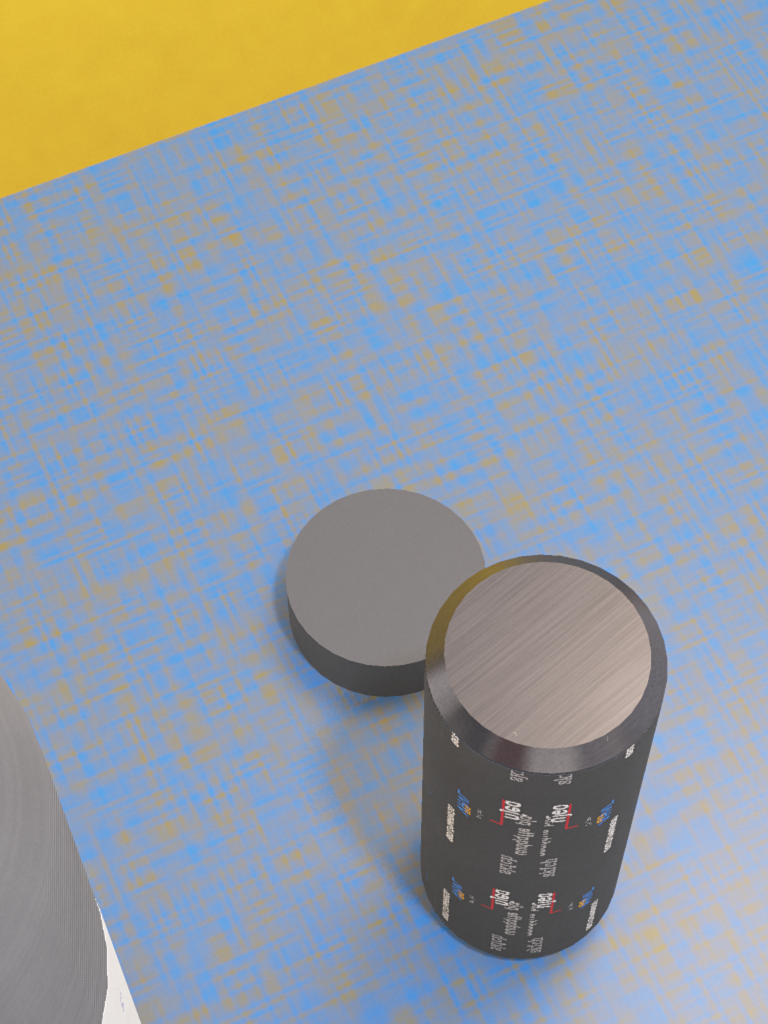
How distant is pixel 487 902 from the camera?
53.9 cm

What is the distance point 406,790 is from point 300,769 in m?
0.030

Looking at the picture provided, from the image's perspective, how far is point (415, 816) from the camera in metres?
0.595

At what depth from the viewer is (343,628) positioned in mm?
601

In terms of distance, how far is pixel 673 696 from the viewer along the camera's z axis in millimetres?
613

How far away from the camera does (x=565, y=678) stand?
46.8 cm

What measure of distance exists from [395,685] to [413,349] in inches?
4.65

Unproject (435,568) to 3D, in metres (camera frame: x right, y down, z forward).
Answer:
(0.014, 0.016, 0.610)

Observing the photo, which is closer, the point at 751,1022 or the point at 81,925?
the point at 81,925

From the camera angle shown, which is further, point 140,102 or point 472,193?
point 140,102

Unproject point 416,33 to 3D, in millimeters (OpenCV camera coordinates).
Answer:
(13, -195, 885)

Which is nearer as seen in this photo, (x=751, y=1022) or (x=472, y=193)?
(x=751, y=1022)

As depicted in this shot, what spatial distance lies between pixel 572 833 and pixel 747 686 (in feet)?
0.445

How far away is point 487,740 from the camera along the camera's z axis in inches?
18.22

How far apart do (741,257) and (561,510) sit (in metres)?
0.110

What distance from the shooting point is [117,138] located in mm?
857

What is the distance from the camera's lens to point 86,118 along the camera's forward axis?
0.839 metres

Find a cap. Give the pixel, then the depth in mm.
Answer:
(376, 586), 608 mm
